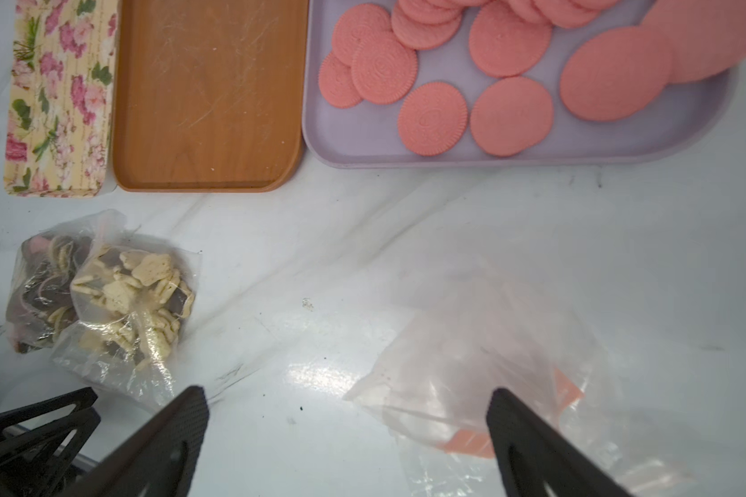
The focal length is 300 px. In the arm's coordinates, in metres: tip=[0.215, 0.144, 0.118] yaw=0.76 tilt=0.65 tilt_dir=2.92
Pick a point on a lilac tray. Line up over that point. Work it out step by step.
Lilac tray: at (353, 136)
Going straight down, the gripper lands at: (413, 332)
Gap right in the image ~ -0.041 m
Gap up in the image ~ 0.125 m
Image right, in the arm's axes = (cos(yaw), sin(yaw)) = (cos(0.76), sin(0.76)) = (0.725, 0.689)
Image up, in the arm's axes = (-sin(yaw), cos(yaw)) = (-0.689, 0.725)
Move = gap right * image right + gap up * image up = -0.041 * (0.725, 0.689) + 0.125 * (-0.689, 0.725) = (-0.116, 0.062) m
New position = tip + move = (0.215, 0.144) + (-0.116, 0.062) = (0.099, 0.206) m
Length of the move = sqrt((-0.116)**2 + 0.062**2) = 0.132 m
Lined up before moving (within 0.02 m)? 0.132 >= 0.02, so no
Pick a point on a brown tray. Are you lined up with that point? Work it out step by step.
Brown tray: at (212, 40)
Going straight down, the gripper lands at: (413, 332)
Gap right in the image ~ -0.175 m
Gap up in the image ~ 0.224 m
Image right, in the arm's axes = (cos(yaw), sin(yaw)) = (cos(0.76), sin(0.76)) = (0.725, 0.689)
Image up, in the arm's axes = (-sin(yaw), cos(yaw)) = (-0.689, 0.725)
Move = gap right * image right + gap up * image up = -0.175 * (0.725, 0.689) + 0.224 * (-0.689, 0.725) = (-0.281, 0.042) m
New position = tip + move = (0.215, 0.144) + (-0.281, 0.042) = (-0.066, 0.186) m
Length of the move = sqrt((-0.281)**2 + 0.042**2) = 0.284 m
Lined up (within 0.02 m)? 0.284 >= 0.02, so no
